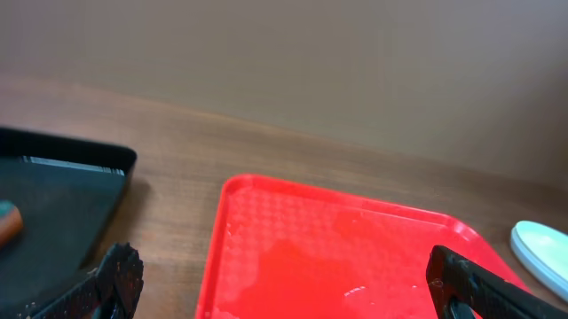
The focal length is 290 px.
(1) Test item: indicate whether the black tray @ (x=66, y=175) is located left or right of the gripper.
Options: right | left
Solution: left
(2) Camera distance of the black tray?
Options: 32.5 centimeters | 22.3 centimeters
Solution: 32.5 centimeters
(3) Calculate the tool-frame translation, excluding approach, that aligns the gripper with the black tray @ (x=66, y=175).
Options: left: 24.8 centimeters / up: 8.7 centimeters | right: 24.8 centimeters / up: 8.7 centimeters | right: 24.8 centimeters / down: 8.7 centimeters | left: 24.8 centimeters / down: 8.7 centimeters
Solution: left: 24.8 centimeters / down: 8.7 centimeters
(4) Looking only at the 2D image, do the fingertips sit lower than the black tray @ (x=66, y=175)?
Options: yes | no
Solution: yes
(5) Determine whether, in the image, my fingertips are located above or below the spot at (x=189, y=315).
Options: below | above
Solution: above
